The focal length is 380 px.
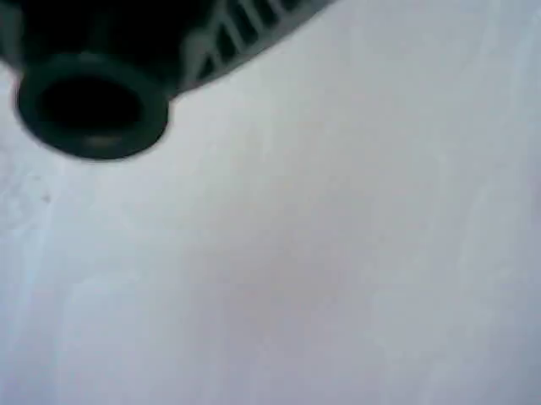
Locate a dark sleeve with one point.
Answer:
[94, 114]

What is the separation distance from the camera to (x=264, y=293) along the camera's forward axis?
28.0cm

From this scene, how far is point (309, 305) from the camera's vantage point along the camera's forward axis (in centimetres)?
27.5
